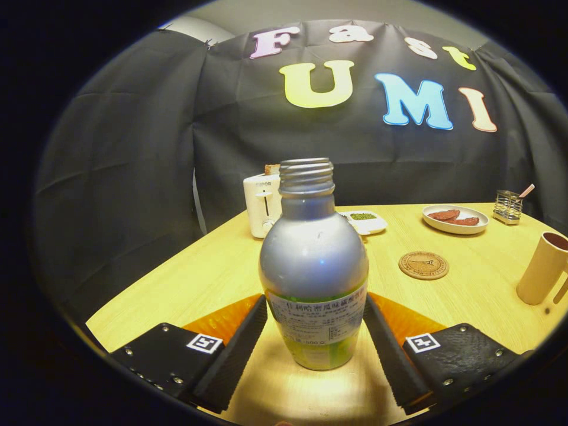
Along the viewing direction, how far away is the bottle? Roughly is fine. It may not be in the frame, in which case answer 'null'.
0.09 meters
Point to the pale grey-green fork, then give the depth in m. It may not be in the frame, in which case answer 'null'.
null
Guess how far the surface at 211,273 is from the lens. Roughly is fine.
0.33 meters
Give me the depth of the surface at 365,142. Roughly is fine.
0.62 meters
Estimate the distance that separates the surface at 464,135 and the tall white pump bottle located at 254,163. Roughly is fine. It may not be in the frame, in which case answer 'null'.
null
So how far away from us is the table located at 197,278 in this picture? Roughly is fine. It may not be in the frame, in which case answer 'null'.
0.32 meters
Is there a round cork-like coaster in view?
yes
